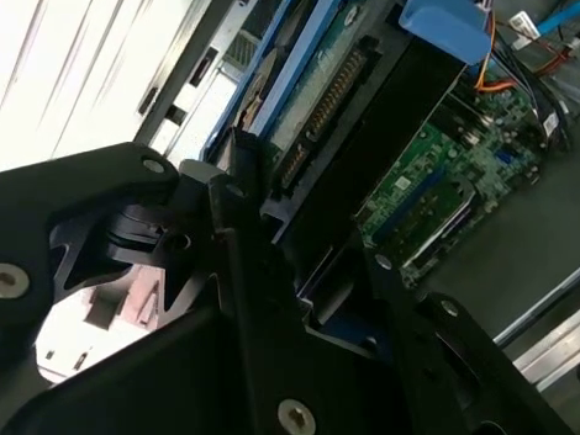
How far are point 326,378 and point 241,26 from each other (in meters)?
0.250

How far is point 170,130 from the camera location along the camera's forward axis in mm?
313

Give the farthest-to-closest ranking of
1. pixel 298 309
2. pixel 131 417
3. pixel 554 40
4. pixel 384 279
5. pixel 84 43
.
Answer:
pixel 84 43, pixel 554 40, pixel 384 279, pixel 298 309, pixel 131 417

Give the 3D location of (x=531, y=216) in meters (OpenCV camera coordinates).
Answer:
(0.229, -0.001, 0.482)

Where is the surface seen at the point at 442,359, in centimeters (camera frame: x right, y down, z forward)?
(2.8, 2.6, 9.4)

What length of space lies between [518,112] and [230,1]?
32.8 centimetres

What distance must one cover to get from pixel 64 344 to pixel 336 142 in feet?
2.046

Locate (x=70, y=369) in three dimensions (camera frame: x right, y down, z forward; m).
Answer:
(-0.301, 0.209, 0.653)

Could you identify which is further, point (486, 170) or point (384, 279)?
point (486, 170)

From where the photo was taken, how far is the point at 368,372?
88 mm

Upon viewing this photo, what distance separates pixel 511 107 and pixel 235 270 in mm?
464

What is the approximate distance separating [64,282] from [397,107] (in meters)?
0.084

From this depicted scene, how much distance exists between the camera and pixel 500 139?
0.495m

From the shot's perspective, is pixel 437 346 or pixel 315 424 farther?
pixel 437 346

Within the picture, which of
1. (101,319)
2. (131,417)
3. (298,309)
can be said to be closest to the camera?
(131,417)

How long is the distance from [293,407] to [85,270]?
2.16 inches

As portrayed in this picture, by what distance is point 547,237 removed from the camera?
447mm

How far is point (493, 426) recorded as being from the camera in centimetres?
9.7

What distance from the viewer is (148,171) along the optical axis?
106mm

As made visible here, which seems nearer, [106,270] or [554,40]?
[106,270]

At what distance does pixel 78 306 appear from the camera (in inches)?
23.57

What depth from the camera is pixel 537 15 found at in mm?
452

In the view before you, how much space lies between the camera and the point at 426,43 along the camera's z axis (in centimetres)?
11.1
